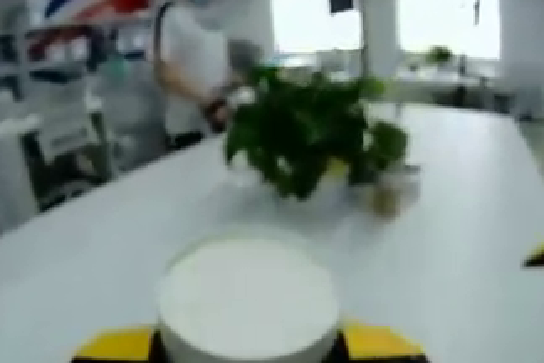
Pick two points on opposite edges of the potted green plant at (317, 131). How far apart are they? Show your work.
Real span ≈ 23.8 cm
Opposite edges: (311, 193), (323, 75)
Apparent span = √((323 − 311)² + (193 − 75)²) = 119 px
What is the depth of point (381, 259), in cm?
56.1
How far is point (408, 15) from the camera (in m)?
4.552
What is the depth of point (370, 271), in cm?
53.7
